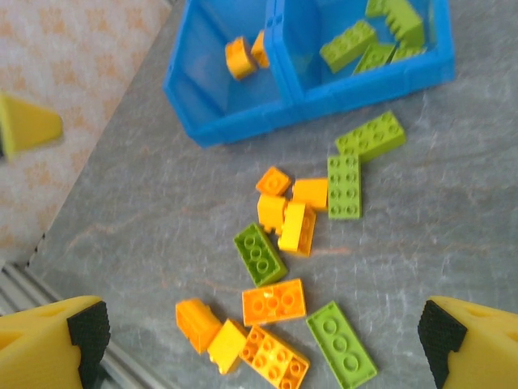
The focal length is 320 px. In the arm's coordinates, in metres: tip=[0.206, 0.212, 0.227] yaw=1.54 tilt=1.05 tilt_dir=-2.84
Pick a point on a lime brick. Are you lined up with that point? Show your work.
Lime brick: pixel (382, 134)
Going straight down, the gripper lands at: (395, 345)
Gap right in the picture ≈ 0.029 m, after correcting for the viewing angle (in raw pixels, the point is left of the landing spot)
Gap up in the picture ≈ 0.191 m
Picture right, in the arm's axes = (cos(yaw), sin(yaw)) = (cos(1.54), sin(1.54)) = (0.031, 1.000)
Picture up, in the arm's axes = (-sin(yaw), cos(yaw)) = (-1.000, 0.031)
Move = gap right · picture right + gap up · picture up = 0.029 · (0.031, 1.000) + 0.191 · (-1.000, 0.031) = (-0.190, 0.035) m
Goal = tip + move = (0.206, 0.212) + (-0.190, 0.035) = (0.016, 0.247) m
Distance to move = √((-0.190)² + 0.035²) = 0.193 m
Lined up (within 0.02 m)? 0.193 ≥ 0.02, so no
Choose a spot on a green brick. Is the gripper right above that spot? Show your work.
Green brick: pixel (353, 368)
Going straight down, the gripper lands at: (395, 345)
Gap right in the picture ≈ -0.034 m
Gap up in the picture ≈ -0.015 m
Picture right, in the arm's axes = (cos(yaw), sin(yaw)) = (cos(1.54), sin(1.54)) = (0.031, 1.000)
Picture up, in the arm's axes = (-sin(yaw), cos(yaw)) = (-1.000, 0.031)
Move = gap right · picture right + gap up · picture up = -0.034 · (0.031, 1.000) + (-0.015) · (-1.000, 0.031) = (0.014, -0.034) m
Goal = tip + move = (0.206, 0.212) + (0.014, -0.034) = (0.220, 0.178) m
Distance to move = √(0.014² + (-0.034)²) = 0.037 m
Lined up (within 0.02 m)? 0.037 ≥ 0.02, so no
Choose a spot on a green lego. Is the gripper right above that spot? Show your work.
Green lego: pixel (350, 44)
Going straight down, the gripper lands at: (395, 345)
Gap right in the picture ≈ 0.017 m, after correcting for the viewing angle (in raw pixels, the point is left of the landing spot)
Gap up in the picture ≈ 0.330 m
Picture right, in the arm's axes = (cos(yaw), sin(yaw)) = (cos(1.54), sin(1.54)) = (0.031, 1.000)
Picture up, in the arm's axes = (-sin(yaw), cos(yaw)) = (-1.000, 0.031)
Move = gap right · picture right + gap up · picture up = 0.017 · (0.031, 1.000) + 0.330 · (-1.000, 0.031) = (-0.329, 0.027) m
Goal = tip + move = (0.206, 0.212) + (-0.329, 0.027) = (-0.123, 0.239) m
Distance to move = √((-0.329)² + 0.027²) = 0.330 m
Lined up (within 0.02 m)? 0.330 ≥ 0.02, so no
